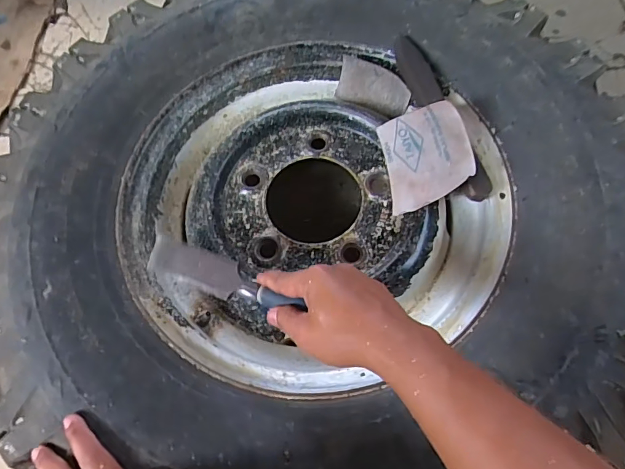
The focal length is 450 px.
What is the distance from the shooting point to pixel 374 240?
51.5 cm

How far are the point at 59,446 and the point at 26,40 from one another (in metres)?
0.828

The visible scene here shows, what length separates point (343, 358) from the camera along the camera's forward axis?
12.74 inches

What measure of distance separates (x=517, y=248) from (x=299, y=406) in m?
0.276

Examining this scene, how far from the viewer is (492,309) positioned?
44.1 centimetres

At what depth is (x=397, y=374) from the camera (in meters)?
0.293

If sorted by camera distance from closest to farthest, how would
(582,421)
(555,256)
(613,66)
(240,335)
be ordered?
1. (582,421)
2. (555,256)
3. (240,335)
4. (613,66)

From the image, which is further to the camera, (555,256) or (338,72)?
(338,72)

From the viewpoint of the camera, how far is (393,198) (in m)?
0.528

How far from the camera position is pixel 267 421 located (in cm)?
40.3

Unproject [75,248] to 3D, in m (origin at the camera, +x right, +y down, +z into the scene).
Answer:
(-0.250, 0.014, 0.473)

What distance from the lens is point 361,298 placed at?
0.332 meters

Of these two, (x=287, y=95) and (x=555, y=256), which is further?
(x=287, y=95)

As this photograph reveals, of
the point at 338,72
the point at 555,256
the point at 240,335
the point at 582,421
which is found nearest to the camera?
the point at 582,421

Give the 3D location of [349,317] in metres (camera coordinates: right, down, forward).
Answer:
(0.027, 0.060, 0.324)

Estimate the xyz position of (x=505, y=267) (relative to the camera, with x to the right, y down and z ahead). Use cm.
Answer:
(20.1, 3.4, 46.2)

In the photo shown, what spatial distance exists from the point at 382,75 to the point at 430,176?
16.4cm

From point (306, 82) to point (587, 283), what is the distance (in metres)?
0.426

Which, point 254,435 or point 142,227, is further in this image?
point 142,227

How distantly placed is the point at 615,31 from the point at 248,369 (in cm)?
89.9

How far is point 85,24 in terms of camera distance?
36.17 inches

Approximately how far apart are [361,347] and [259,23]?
0.473m

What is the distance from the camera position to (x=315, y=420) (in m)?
0.403
